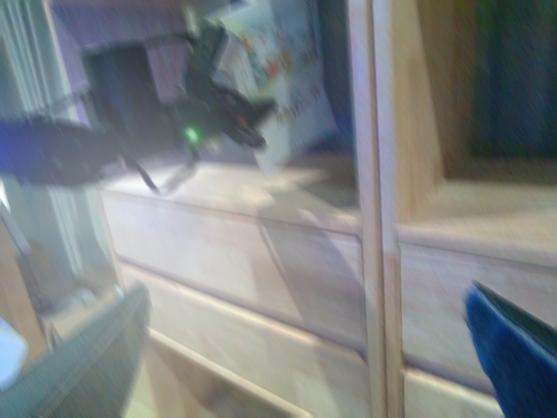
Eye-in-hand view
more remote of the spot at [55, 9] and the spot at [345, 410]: The spot at [55, 9].
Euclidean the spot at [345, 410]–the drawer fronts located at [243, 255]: 0.25 m.
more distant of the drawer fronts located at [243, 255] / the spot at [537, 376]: The drawer fronts located at [243, 255].
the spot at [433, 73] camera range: 0.42 m.
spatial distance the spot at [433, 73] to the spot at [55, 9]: 0.58 m.
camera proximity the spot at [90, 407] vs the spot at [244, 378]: The spot at [90, 407].
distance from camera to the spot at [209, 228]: 0.56 m.
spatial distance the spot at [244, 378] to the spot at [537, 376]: 0.63 m.
